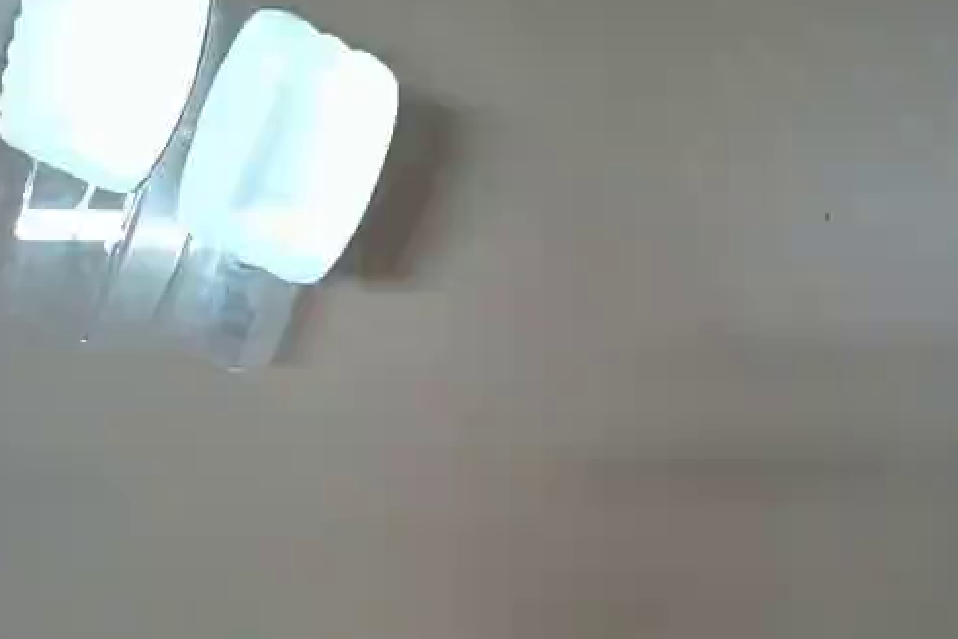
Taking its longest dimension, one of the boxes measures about 0.16 m.
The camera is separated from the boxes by 0.48 m.
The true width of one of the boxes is 0.11 m.
